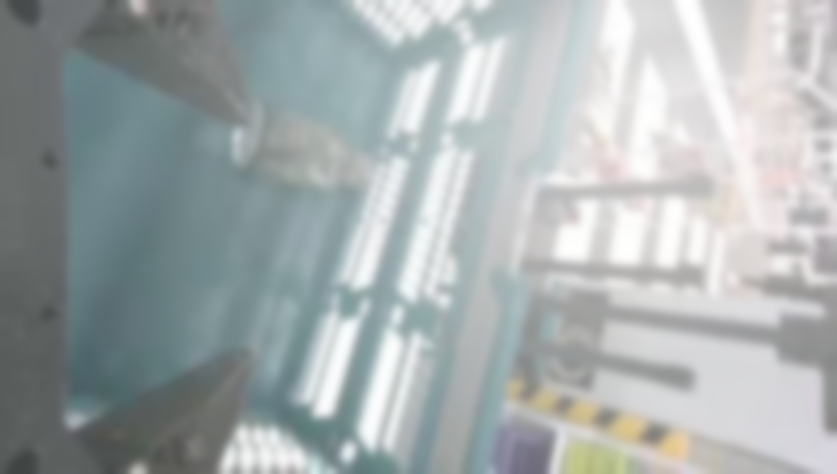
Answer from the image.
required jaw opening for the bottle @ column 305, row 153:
66 millimeters
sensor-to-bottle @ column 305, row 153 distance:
402 millimeters
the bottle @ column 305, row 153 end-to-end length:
146 millimeters
